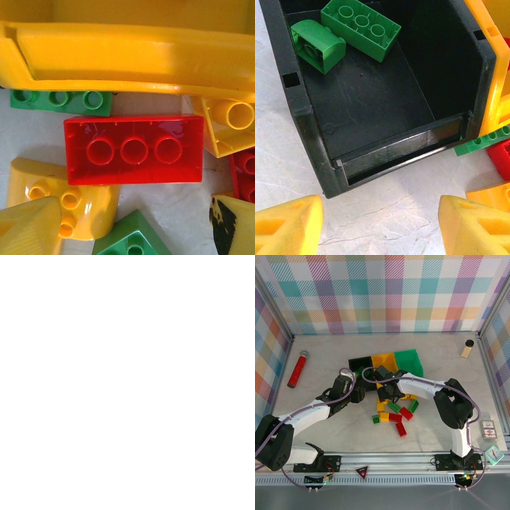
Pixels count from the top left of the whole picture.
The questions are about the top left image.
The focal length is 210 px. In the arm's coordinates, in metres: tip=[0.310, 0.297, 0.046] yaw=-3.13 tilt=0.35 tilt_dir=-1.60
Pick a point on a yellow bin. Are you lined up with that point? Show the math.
Yellow bin: at (123, 53)
Where the gripper would land: (133, 181)
Offset right in the picture ≈ -0.003 m
Offset up in the picture ≈ 0.063 m
Picture right, in the arm's axes = (cos(yaw), sin(yaw)) = (cos(-3.13), sin(-3.13)) = (-1.000, -0.012)
Picture up, in the arm's axes = (-sin(yaw), cos(yaw)) = (0.012, -1.000)
Move = offset right × picture right + offset up × picture up = -0.003 × (-1.000, -0.012) + 0.063 × (0.012, -1.000) = (0.004, -0.063) m
New position = tip + move = (0.310, 0.297) + (0.004, -0.063) = (0.314, 0.234) m
Length of the move = √(0.004² + (-0.063)²) = 0.063 m
Lined up (within 0.02 m)? 0.063 ≥ 0.02, so no
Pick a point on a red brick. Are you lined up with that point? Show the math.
Red brick: at (134, 150)
Where the gripper would land: (133, 181)
Offset right in the picture ≈ 0.000 m
Offset up in the picture ≈ 0.024 m
Picture right, in the arm's axes = (cos(yaw), sin(yaw)) = (cos(-3.13), sin(-3.13)) = (-1.000, -0.012)
Picture up, in the arm's axes = (-sin(yaw), cos(yaw)) = (0.012, -1.000)
Move = offset right × picture right + offset up × picture up = 0.000 × (-1.000, -0.012) + 0.024 × (0.012, -1.000) = (0.000, -0.024) m
New position = tip + move = (0.310, 0.297) + (0.000, -0.024) = (0.310, 0.273) m
Length of the move = √(0.000² + (-0.024)²) = 0.024 m
Lined up (within 0.02 m)? 0.024 ≥ 0.02, so no
